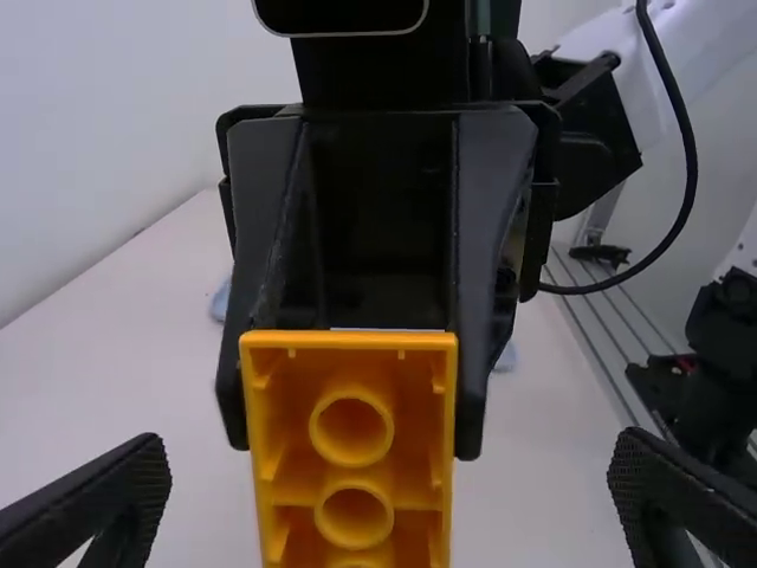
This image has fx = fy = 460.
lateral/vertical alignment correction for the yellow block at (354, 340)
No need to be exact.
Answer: 1 centimeter to the left / 4 centimeters up
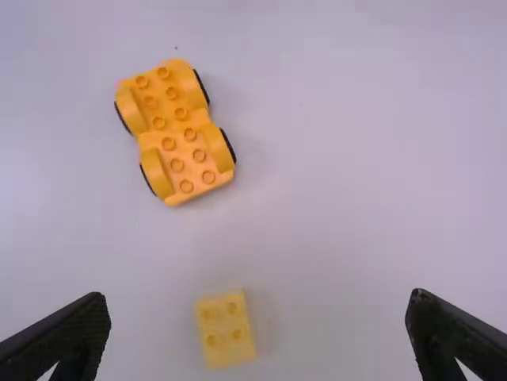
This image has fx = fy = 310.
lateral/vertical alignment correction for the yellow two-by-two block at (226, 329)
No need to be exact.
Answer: 2 centimeters to the left / 9 centimeters down
